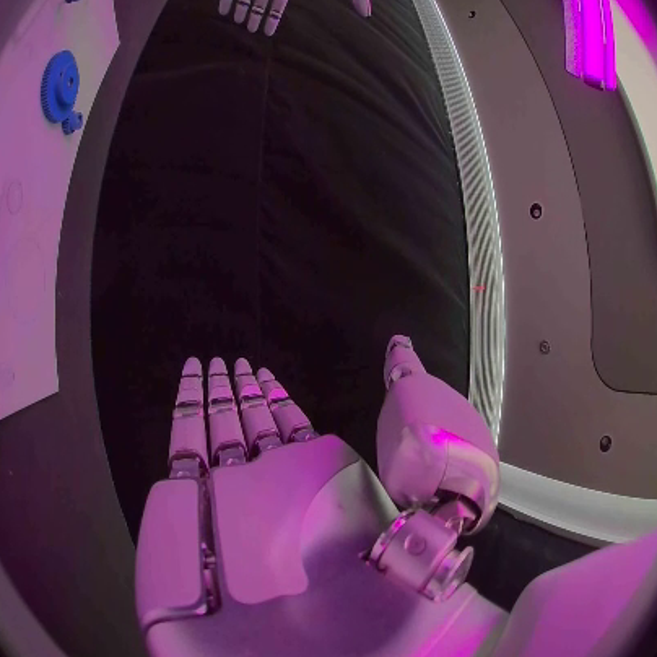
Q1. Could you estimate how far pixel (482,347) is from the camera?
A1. I'd say 128.5 centimetres.

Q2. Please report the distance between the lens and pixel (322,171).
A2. Pixel (322,171) sits about 70.7 centimetres away.

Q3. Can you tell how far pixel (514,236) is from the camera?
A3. 108.0 centimetres or so.

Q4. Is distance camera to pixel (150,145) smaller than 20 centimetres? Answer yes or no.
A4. no

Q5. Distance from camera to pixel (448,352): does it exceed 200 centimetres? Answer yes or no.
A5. no

